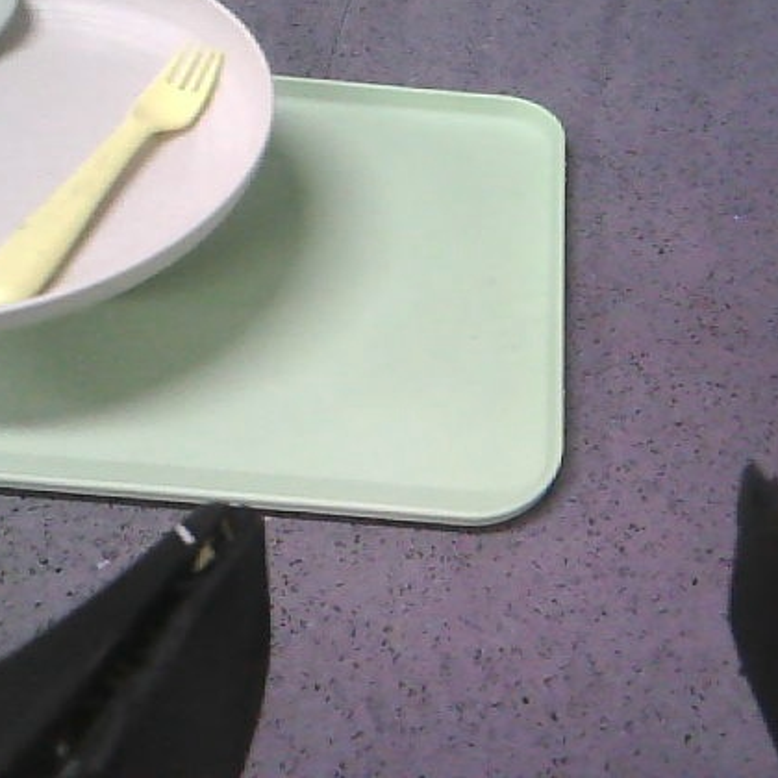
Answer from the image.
Estimate how much forward motion is left before the fingertips come level with the fork at pixel (39,249). [centimeters] Tell me briefly.

26.3 cm forward.

left or right for the light-green tray at pixel (352,356)
Tell me briefly.

I'm going with left.

What lateral correction lines the TCP up with the fork at pixel (39,249), in centimeters? Tell me briefly.

18.4 cm to the left, approximately.

What's the forward offset of the light-green tray at pixel (352,356) from the fingertips along the tool axis, in centimeters? Tell me briefly.

Around 25.2 cm to go.

